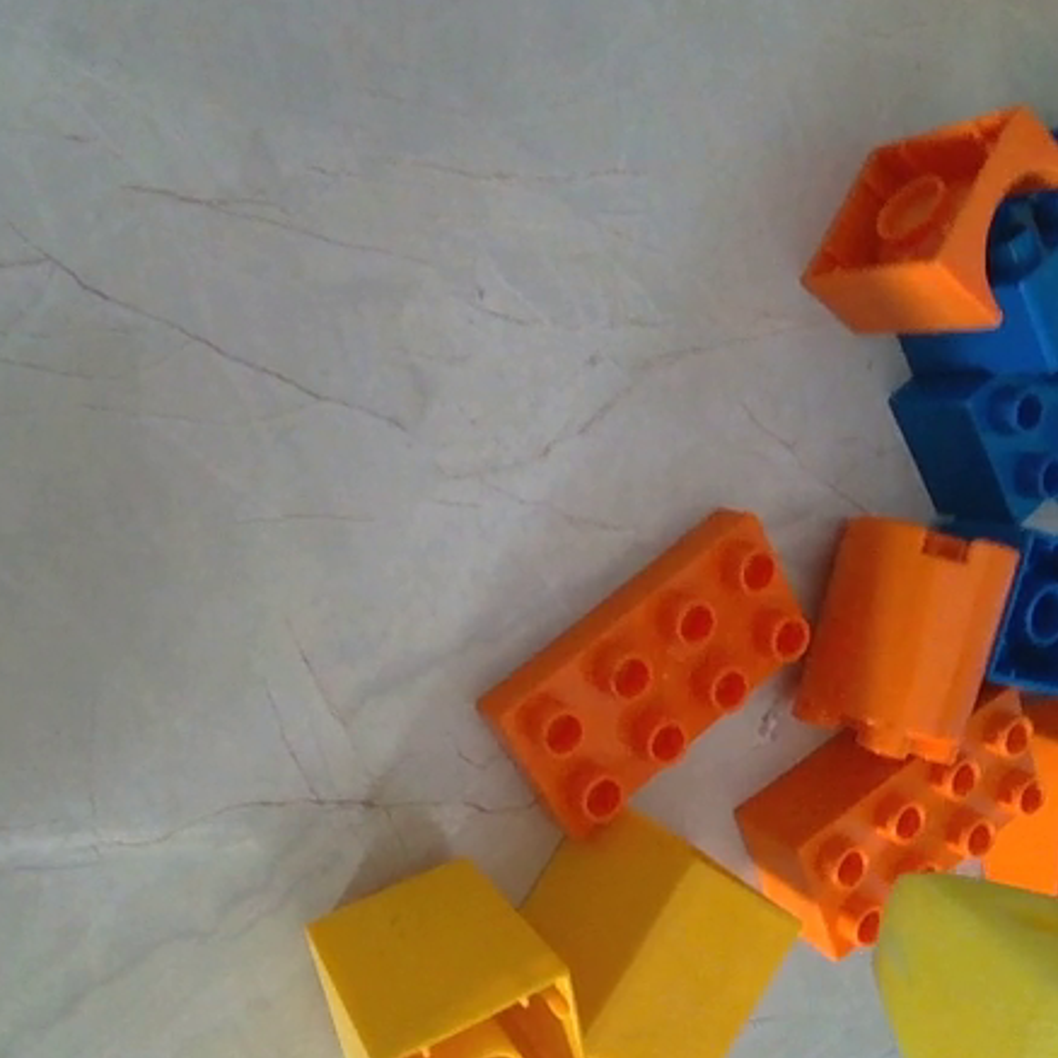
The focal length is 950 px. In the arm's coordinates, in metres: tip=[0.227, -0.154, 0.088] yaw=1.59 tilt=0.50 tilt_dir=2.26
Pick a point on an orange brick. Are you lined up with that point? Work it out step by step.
Orange brick: at (672, 650)
Where the gripper would land: (252, 719)
Offset right in the image ≈ 0.076 m
Offset up in the image ≈ 0.007 m
Image right, in the arm's axes = (cos(yaw), sin(yaw)) = (cos(1.59), sin(1.59)) = (-0.019, 1.000)
Image up, in the arm's axes = (-sin(yaw), cos(yaw)) = (-1.000, -0.019)
Move = offset right × image right + offset up × image up = 0.076 × (-0.019, 1.000) + 0.007 × (-1.000, -0.019) = (-0.008, 0.076) m
Target = tip + move = (0.227, -0.154) + (-0.008, 0.076) = (0.219, -0.078) m
Distance to move = √((-0.008)² + 0.076²) = 0.076 m
Lined up (within 0.02 m)? 0.076 ≥ 0.02, so no
